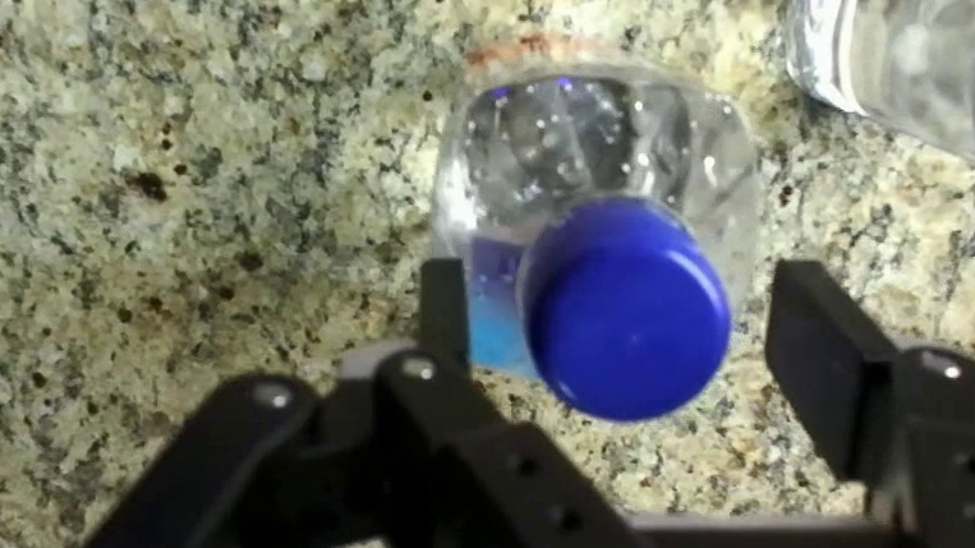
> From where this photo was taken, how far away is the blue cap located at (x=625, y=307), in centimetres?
13.3 centimetres.
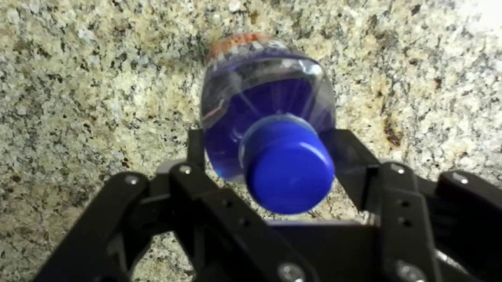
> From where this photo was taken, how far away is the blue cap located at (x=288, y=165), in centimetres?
12.3 centimetres.
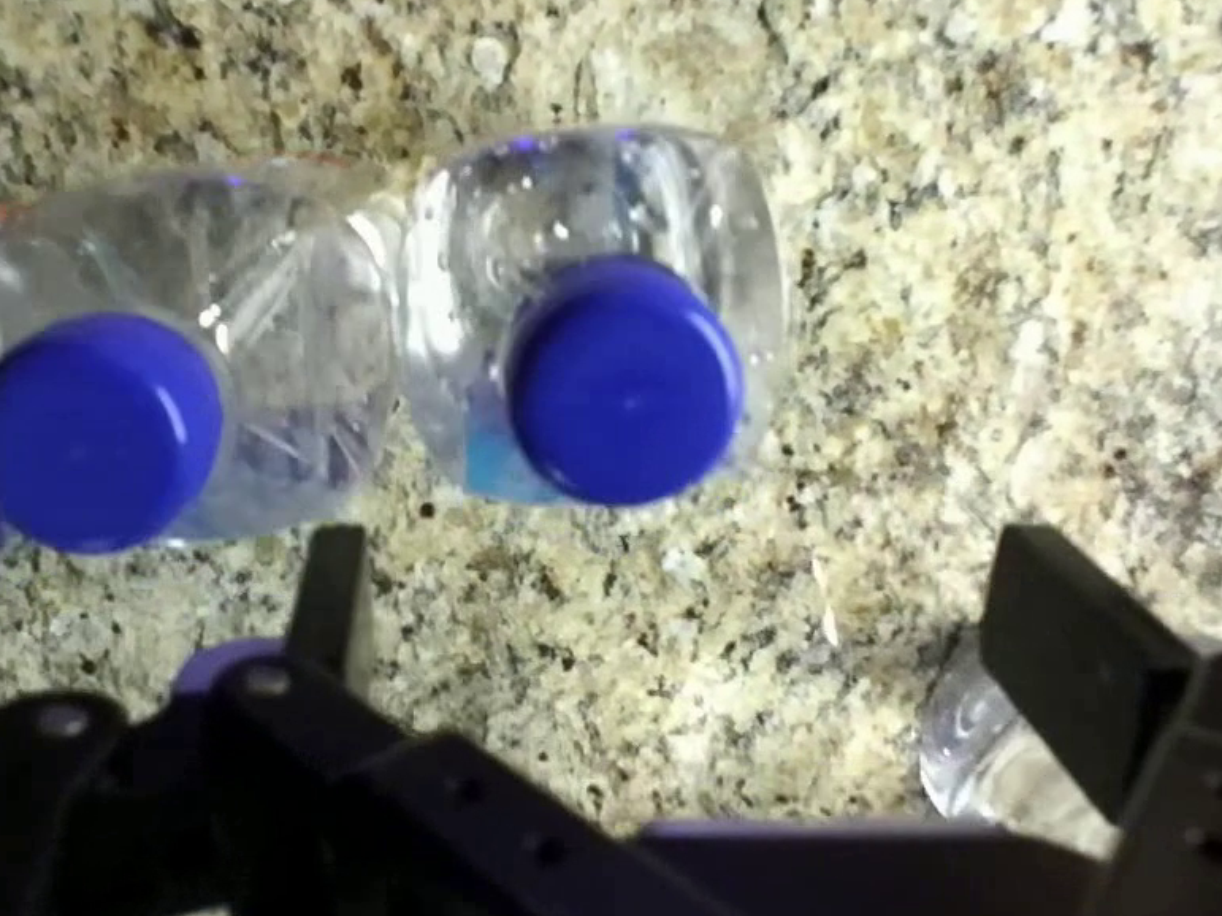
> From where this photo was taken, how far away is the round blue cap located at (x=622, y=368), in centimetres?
14.2 centimetres.
